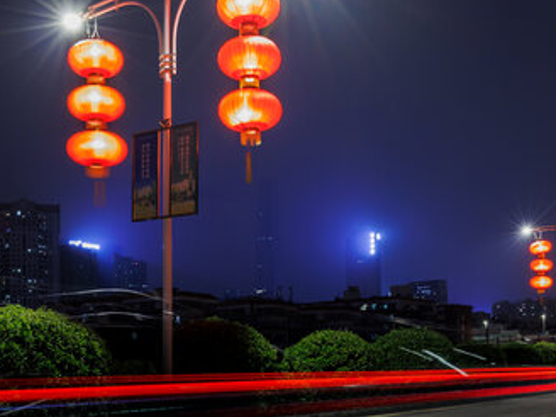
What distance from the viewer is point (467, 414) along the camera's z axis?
1641 centimetres

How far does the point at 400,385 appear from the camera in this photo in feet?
60.4

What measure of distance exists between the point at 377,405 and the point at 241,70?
9219 millimetres

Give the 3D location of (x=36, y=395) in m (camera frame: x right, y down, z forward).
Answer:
(-3.47, 2.68, 9.61)

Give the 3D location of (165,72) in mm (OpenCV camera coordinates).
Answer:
(-2080, -2510, 12505)

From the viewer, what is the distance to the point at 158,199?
38.5 feet

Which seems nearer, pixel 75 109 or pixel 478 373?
pixel 75 109

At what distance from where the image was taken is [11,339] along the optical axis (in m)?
10.1

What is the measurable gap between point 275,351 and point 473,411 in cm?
587

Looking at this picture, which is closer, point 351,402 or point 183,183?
point 183,183

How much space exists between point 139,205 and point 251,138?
2.30 m

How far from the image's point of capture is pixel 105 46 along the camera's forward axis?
40.0 ft

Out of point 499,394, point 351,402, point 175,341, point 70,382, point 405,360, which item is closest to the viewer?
point 70,382

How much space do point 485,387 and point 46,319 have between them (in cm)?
1716

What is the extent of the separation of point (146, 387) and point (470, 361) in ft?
56.0

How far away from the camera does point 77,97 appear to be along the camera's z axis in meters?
12.0

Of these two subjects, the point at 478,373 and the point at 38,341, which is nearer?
the point at 38,341

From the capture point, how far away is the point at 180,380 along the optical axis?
12007 millimetres

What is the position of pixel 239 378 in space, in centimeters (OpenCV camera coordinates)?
(-75, 328, 1314)

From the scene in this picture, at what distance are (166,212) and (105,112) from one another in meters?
2.16

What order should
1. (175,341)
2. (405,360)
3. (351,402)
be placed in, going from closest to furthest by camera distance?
(175,341) → (351,402) → (405,360)

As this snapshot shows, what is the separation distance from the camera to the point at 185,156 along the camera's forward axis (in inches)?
448

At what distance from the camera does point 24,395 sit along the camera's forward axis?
9520mm
